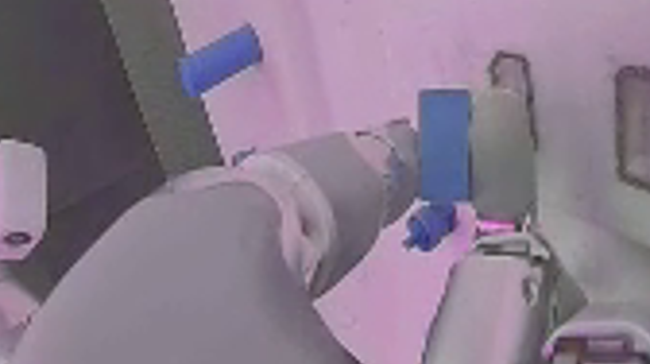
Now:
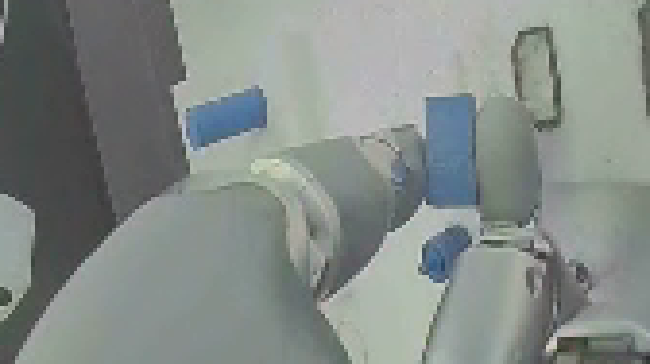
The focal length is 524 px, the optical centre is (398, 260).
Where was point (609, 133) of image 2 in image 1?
[583, 175]
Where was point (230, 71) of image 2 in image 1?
[223, 1]
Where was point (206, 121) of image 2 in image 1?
[200, 66]
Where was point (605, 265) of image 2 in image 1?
[576, 274]
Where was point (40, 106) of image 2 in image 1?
out of view
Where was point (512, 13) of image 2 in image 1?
[491, 28]
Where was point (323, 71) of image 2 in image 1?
[312, 17]
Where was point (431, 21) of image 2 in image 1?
[413, 6]
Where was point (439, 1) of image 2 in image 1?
out of view
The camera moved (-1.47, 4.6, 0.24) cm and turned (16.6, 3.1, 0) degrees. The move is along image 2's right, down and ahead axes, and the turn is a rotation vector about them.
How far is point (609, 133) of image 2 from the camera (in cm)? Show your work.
Same point in image 1: (583, 175)
Lens distortion: too large to triangulate
Depth by eye ≈ 12.6 cm
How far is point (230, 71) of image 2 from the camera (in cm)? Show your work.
Same point in image 1: (223, 1)
Lens distortion: too large to triangulate
Depth by eye ≈ 25.8 cm
